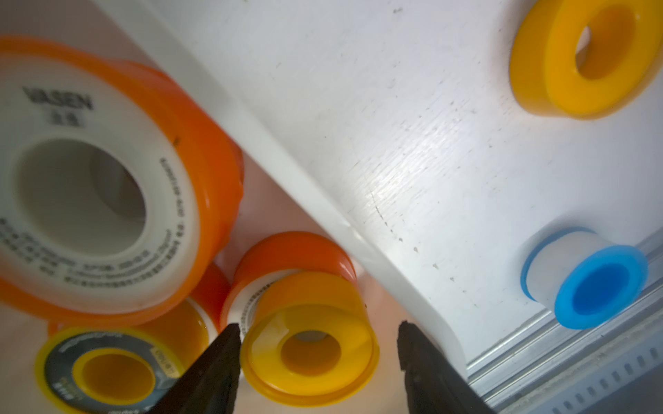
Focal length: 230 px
<question>Checking alignment with the orange spool near 70,283: does the arm go left or right?</question>
<answer>Left</answer>
<question>In the gripper frame, how far must I translate up or down so I'm aligned with the orange spool near 70,283? Round it.</question>
<answer>Up 4 cm</answer>
<question>In the end effector's frame, what displacement reaches the yellow spool near 558,87? Round it.</question>
<answer>Right 10 cm, up 9 cm, forward 5 cm</answer>
<question>Say the depth of the orange spool near 70,283. Round it.</question>
<answer>About 7 cm</answer>
